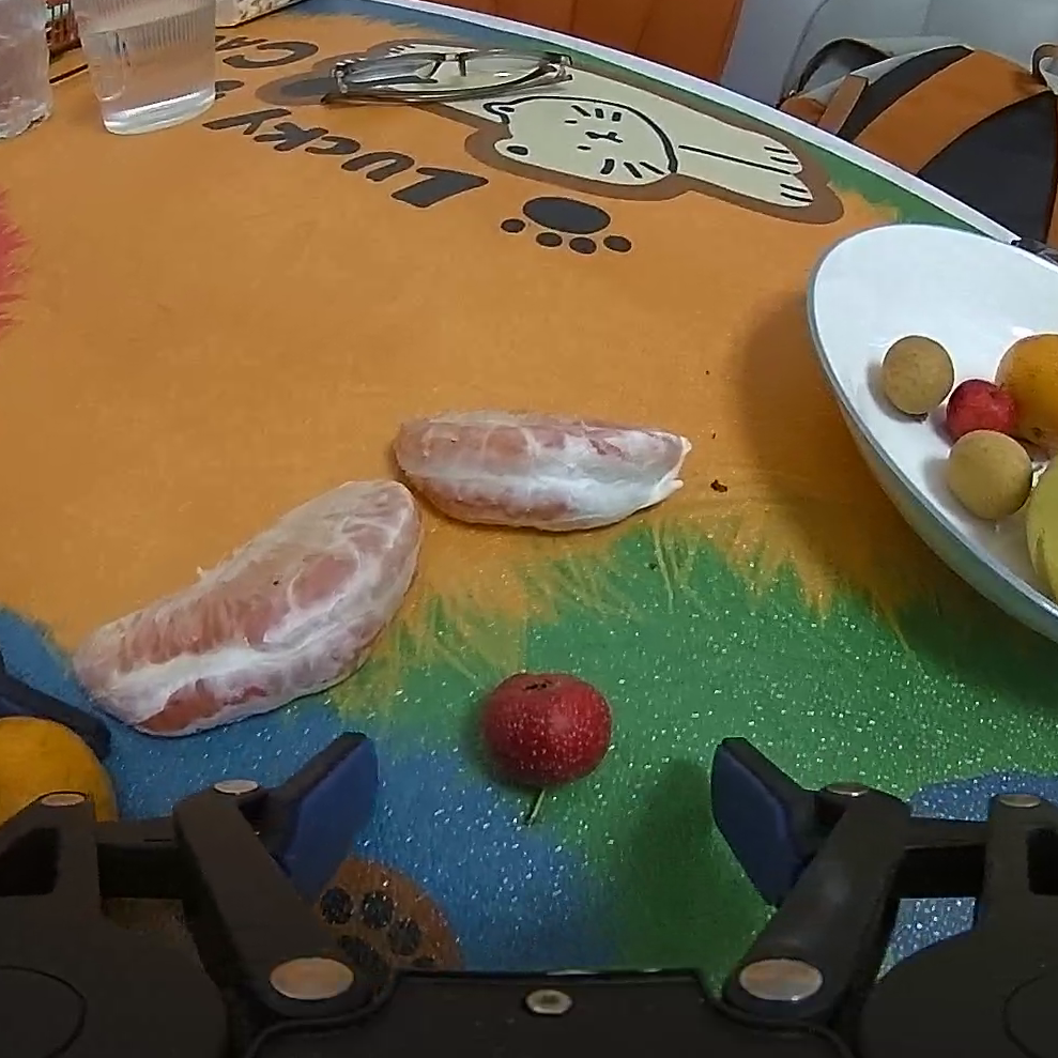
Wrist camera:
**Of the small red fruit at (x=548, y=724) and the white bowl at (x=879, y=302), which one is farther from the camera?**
My answer is the white bowl.

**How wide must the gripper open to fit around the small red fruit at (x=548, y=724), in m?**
Somewhere near 0.027m.

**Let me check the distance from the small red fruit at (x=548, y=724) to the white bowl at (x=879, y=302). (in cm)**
The distance is about 19.7cm.

